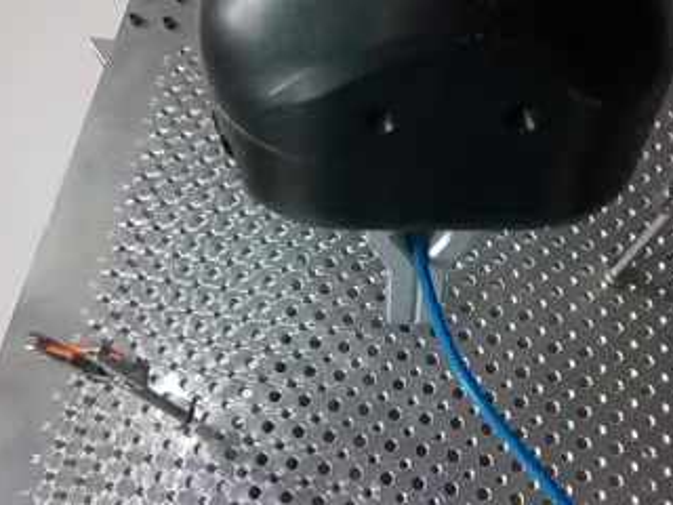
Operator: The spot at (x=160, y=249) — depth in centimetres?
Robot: approx. 46.2 centimeters
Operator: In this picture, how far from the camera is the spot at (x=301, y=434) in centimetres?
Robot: approx. 41.0 centimeters
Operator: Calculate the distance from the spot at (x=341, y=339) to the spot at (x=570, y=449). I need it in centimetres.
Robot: approx. 16.1 centimeters
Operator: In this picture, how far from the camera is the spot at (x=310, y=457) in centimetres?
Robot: approx. 40.1 centimeters
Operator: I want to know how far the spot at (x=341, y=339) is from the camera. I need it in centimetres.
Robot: approx. 42.9 centimeters
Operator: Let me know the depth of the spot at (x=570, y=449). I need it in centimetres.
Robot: approx. 39.0 centimeters
